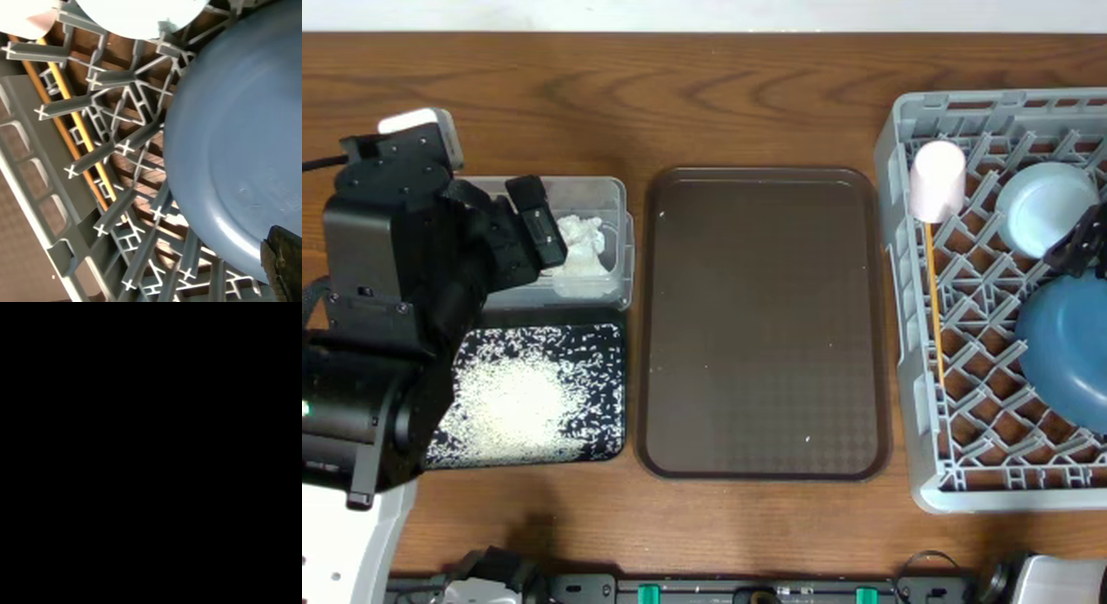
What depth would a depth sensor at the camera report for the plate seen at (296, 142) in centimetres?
15.2

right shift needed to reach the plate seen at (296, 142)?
yep

